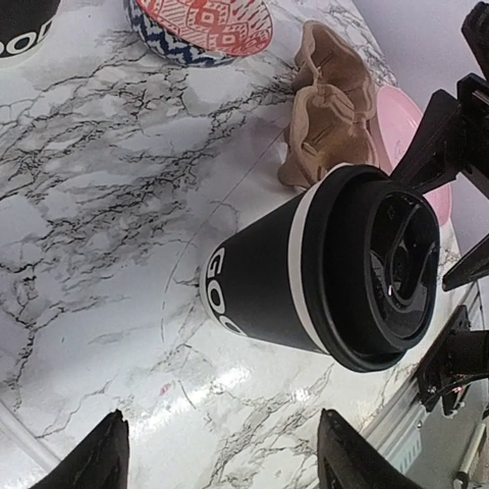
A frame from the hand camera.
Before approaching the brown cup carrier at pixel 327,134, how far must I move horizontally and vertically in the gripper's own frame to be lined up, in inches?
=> right: 3.7, up: 2.5
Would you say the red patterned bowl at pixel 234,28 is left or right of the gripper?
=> right
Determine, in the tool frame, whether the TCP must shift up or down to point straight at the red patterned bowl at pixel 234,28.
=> up
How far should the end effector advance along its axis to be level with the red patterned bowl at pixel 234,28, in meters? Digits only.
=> 0.233
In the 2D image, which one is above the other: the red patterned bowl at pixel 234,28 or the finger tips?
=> the red patterned bowl at pixel 234,28
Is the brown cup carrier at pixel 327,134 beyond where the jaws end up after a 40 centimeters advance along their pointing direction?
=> no
